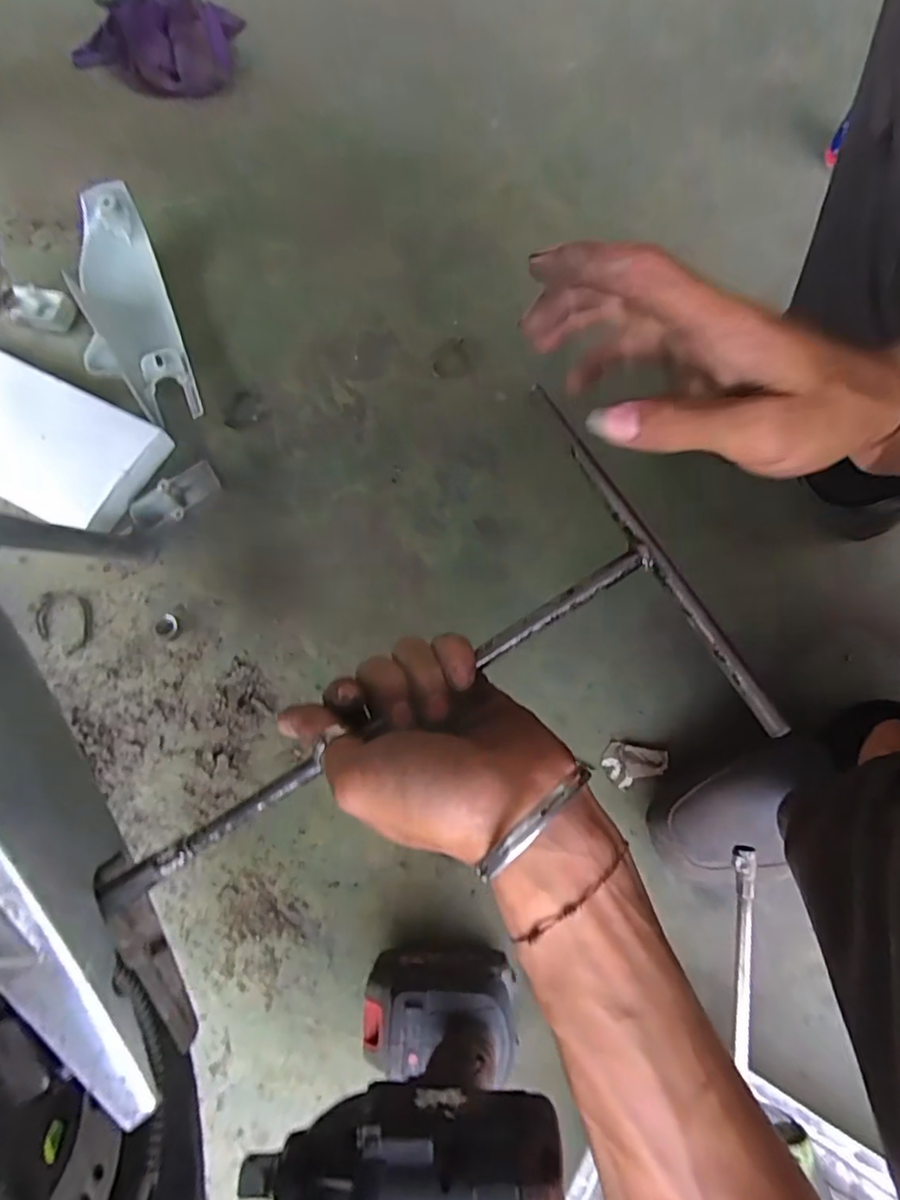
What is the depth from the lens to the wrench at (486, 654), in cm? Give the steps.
Opposite edges: (548, 393), (99, 899)
True span across the view ≈ 31.3 cm
Span in pixels = √((548 − 99)² + (899 − 393)²) = 676 px
Focal length ≈ 570 px
Depth = focal length × true span ÷ span in pixels = 570 × 31.3 ÷ 676 = 26.4 cm
